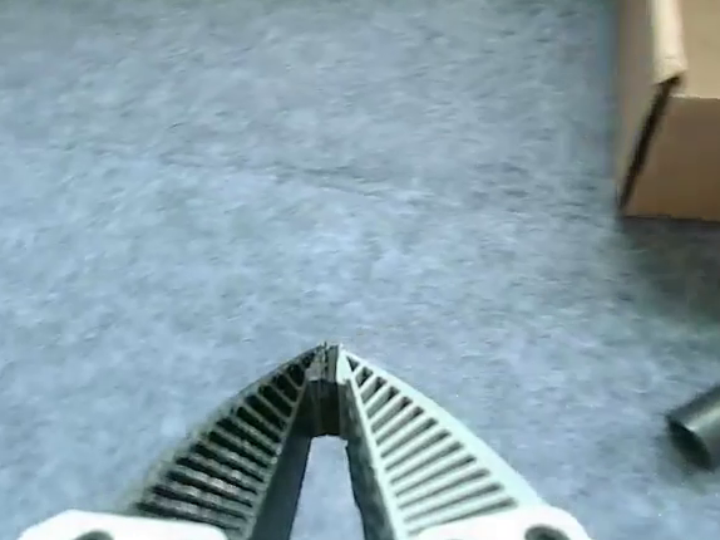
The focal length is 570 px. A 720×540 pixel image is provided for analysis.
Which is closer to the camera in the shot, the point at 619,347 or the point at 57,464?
the point at 619,347

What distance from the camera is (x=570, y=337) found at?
0.19 meters

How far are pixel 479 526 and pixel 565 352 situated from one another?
0.394ft

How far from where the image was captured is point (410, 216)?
217 mm

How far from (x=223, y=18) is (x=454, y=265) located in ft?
0.61

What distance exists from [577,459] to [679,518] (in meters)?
0.03

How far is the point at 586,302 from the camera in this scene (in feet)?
0.62

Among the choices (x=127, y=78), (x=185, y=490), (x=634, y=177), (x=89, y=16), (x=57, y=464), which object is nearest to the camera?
(x=185, y=490)

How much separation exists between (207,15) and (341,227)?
15.5cm

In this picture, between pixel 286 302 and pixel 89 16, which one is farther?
pixel 89 16

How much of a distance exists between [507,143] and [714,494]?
0.14 metres

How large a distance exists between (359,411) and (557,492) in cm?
9.3

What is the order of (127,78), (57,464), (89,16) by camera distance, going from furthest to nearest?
(89,16)
(127,78)
(57,464)

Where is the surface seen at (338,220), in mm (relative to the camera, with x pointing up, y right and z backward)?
(20, -9, -224)

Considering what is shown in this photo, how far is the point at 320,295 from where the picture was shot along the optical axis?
0.21 metres

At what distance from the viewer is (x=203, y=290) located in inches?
8.78

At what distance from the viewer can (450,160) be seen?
22.6 centimetres

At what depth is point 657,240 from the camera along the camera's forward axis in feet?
0.64

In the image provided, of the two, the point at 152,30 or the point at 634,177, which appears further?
the point at 152,30

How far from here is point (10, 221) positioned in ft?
0.85

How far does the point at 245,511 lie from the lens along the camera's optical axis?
83mm

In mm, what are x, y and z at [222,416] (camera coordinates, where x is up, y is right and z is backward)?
(-27, -25, -103)

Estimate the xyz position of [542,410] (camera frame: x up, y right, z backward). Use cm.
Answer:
(-4.4, 5.7, -17.8)
